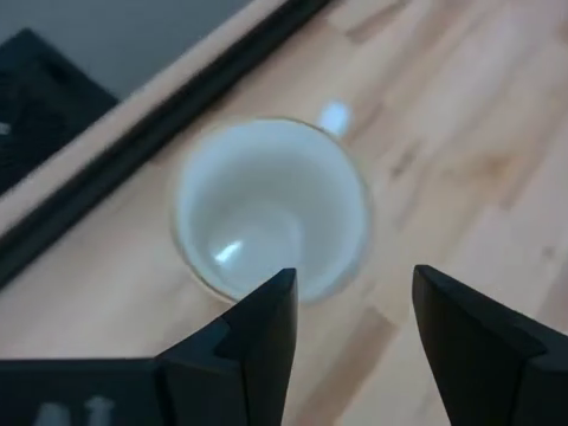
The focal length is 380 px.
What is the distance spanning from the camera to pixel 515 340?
0.060m

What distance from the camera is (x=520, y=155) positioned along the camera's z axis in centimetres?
35.0

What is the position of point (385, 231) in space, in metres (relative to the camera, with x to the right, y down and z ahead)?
(0.083, 0.015, 0.306)

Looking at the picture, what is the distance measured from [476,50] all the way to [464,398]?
0.393 m

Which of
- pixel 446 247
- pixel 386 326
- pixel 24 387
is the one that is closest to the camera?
pixel 24 387

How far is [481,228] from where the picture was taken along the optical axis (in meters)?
0.323

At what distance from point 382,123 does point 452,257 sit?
0.426ft

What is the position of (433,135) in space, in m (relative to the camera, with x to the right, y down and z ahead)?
(0.136, -0.070, 0.337)

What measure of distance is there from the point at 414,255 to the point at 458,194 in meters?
0.073

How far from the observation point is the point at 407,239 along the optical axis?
0.308 metres

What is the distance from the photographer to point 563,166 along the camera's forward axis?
14.01 inches

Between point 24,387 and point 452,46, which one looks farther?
point 452,46

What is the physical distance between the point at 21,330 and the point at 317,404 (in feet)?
0.639

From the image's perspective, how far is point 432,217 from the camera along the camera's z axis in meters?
0.317

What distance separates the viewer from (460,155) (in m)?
0.337

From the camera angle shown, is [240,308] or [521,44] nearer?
[240,308]

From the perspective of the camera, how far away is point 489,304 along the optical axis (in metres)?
0.075
